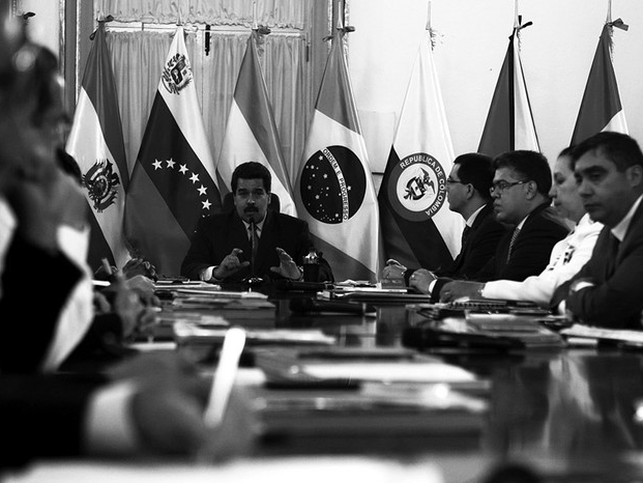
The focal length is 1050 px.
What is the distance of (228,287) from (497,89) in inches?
126

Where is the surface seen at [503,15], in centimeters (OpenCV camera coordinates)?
(136, -169, 779)

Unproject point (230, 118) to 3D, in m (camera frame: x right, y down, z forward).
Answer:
(-0.64, -0.86, 7.35)

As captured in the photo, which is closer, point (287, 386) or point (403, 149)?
point (287, 386)

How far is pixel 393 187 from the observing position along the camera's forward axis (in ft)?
24.5

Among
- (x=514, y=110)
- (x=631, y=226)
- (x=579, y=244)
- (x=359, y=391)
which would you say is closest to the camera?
(x=359, y=391)

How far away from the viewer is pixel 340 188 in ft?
24.1

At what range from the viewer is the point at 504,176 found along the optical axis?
5.72m

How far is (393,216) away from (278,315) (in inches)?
171

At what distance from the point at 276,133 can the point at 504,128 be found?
63.1 inches

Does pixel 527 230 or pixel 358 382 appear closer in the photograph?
pixel 358 382

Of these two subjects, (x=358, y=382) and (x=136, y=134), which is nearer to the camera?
(x=358, y=382)

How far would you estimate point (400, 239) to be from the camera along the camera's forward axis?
745 cm

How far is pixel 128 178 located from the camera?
743cm

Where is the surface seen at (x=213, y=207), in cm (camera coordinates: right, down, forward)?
(-75, -23, 727)

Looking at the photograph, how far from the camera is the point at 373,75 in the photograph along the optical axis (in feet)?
25.6

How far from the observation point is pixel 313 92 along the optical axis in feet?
25.3

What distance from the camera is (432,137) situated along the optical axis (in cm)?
747

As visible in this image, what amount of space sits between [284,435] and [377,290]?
3.53m

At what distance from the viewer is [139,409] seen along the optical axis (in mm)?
1007

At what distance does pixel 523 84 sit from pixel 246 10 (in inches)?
81.4

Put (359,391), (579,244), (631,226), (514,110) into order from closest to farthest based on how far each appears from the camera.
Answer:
(359,391) < (631,226) < (579,244) < (514,110)

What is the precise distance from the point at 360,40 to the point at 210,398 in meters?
6.88
